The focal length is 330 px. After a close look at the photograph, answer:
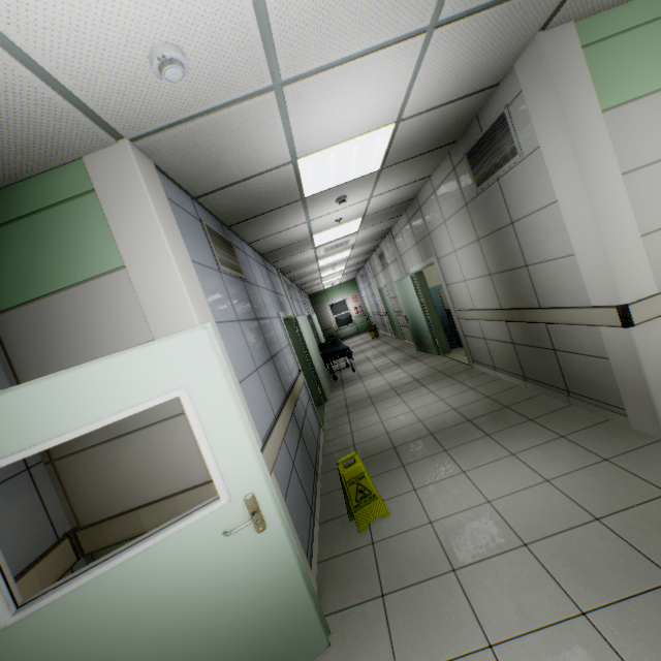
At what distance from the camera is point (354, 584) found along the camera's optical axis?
2367mm

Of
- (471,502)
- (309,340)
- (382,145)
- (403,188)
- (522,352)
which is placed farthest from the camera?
(309,340)

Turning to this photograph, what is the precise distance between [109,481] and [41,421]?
84cm

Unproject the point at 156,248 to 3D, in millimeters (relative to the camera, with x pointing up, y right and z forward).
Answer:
(508, -1076, 2043)

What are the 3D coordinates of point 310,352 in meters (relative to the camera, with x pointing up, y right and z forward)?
(-0.50, -0.45, 7.45)

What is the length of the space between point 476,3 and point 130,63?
1961 mm

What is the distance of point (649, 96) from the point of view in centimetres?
252

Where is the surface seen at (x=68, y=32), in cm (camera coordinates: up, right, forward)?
(119, -104, 132)

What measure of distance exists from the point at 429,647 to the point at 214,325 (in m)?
2.27

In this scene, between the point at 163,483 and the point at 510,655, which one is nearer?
the point at 510,655

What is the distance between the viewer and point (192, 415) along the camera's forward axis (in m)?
1.78

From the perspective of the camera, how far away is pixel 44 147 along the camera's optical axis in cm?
183

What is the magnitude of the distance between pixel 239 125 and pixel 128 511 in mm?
2636

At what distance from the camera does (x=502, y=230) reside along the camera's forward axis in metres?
3.77

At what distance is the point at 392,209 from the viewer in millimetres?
6199

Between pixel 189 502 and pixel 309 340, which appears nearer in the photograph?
pixel 189 502

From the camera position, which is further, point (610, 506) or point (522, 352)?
point (522, 352)

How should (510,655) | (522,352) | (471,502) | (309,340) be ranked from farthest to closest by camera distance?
(309,340), (522,352), (471,502), (510,655)

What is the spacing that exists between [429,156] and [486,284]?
6.07ft

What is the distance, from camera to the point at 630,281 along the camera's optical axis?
2.56 meters

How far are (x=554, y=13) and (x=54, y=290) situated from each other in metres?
3.86

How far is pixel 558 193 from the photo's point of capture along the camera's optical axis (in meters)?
2.78

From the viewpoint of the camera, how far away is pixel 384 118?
9.36 feet
